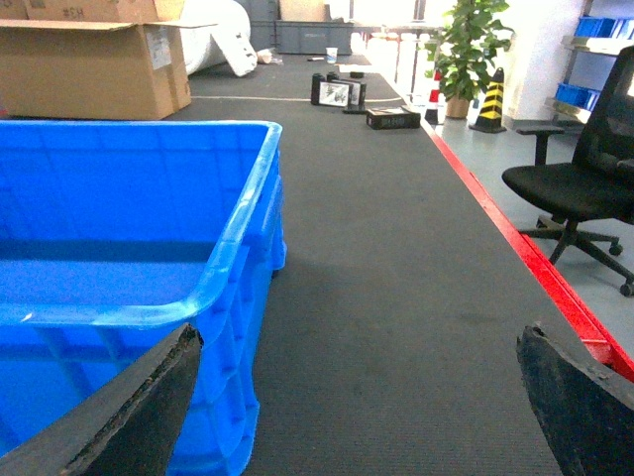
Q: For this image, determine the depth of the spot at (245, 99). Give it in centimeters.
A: Around 143.3 centimeters.
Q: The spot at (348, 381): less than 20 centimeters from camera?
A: no
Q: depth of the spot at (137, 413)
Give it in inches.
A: I'd say 2.9 inches.
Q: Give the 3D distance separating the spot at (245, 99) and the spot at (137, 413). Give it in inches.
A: approx 58.7 inches
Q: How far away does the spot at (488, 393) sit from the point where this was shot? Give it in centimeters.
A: Looks like 35.3 centimeters.
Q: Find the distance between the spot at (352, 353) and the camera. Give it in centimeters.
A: Somewhere near 39.1 centimeters.
